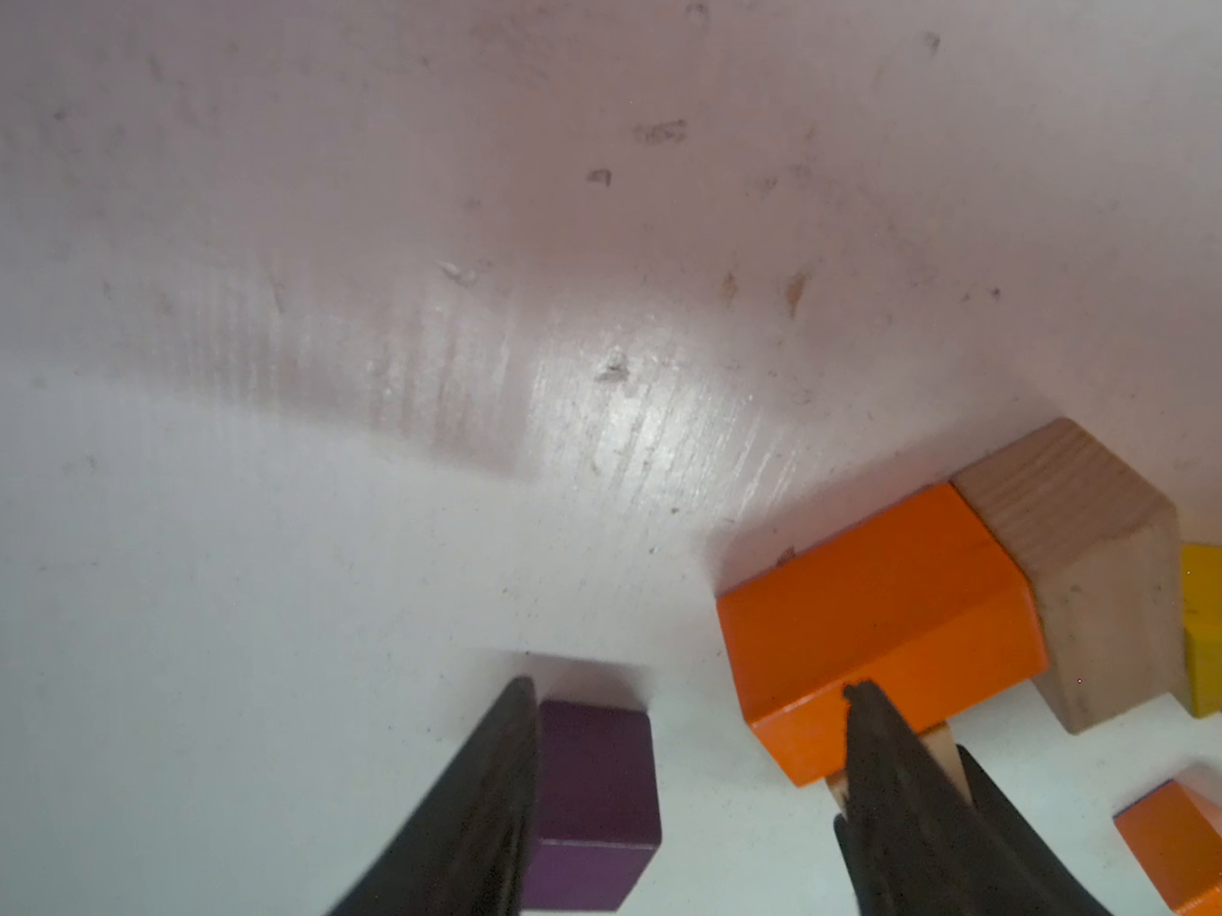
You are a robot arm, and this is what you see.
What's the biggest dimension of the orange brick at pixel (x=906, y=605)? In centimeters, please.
close to 5.9 centimetres
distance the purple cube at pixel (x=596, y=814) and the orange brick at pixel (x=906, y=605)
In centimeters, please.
roughly 8.0 centimetres
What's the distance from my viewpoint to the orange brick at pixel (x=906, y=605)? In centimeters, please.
Roughly 11.8 centimetres from the viewpoint.
